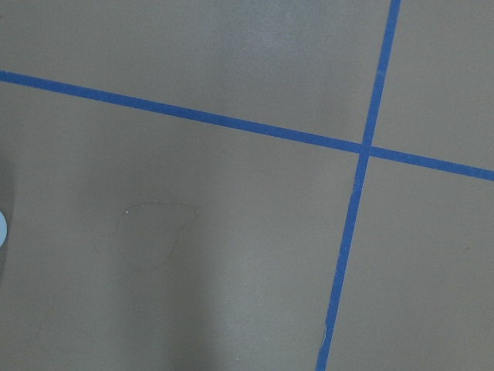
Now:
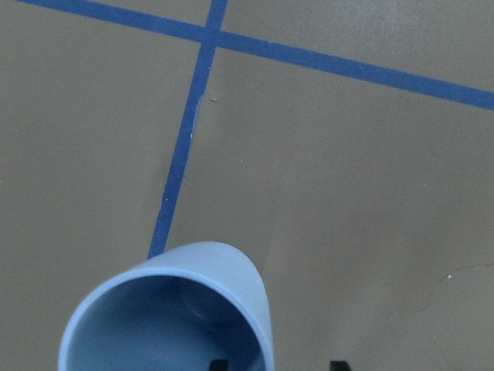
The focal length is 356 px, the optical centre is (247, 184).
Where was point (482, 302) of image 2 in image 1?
[149, 226]
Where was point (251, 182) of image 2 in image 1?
[0, 161]
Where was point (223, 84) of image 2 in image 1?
out of view
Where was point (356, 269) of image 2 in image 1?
[71, 212]
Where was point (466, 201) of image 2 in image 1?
[134, 165]
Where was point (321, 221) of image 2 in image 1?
[47, 183]
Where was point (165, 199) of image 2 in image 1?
out of view
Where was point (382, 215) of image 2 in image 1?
[84, 176]
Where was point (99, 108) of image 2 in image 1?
out of view
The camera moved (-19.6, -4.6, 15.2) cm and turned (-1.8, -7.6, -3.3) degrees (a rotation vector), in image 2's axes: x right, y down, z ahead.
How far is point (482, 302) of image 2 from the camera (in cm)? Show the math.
In image 1: (149, 226)
Lens distortion: small
With the camera's turn undone = (149, 226) rotated by (1.8, 7.6, 3.3) degrees = (197, 210)
Parallax in x = 197 - 482 = -285 px
Pixels from centre = 197 - 247 = -50 px
Depth = (focal length × move right - pixels from centre × move ahead) / parallax = (356 × (-19.6) - (-50) × 15.2) / (-285) = (-6977.6 - (-760)) / (-285) = -6217.6 / (-285) = 21.8 cm
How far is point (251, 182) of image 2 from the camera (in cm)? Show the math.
In image 1: (0, 161)
Lens distortion: small
With the camera's turn undone = (0, 161) rotated by (1.8, 7.6, 3.3) degrees = (66, 140)
Parallax in x = 66 - 251 = -185 px
Pixels from centre = 66 - 247 = -181 px
Depth = (focal length × move right - pixels from centre × move ahead) / parallax = (356 × (-19.6) - (-181) × 15.2) / (-185) = (-6977.6 - (-2751.2)) / (-185) = -4226.4 / (-185) = 22.8 cm
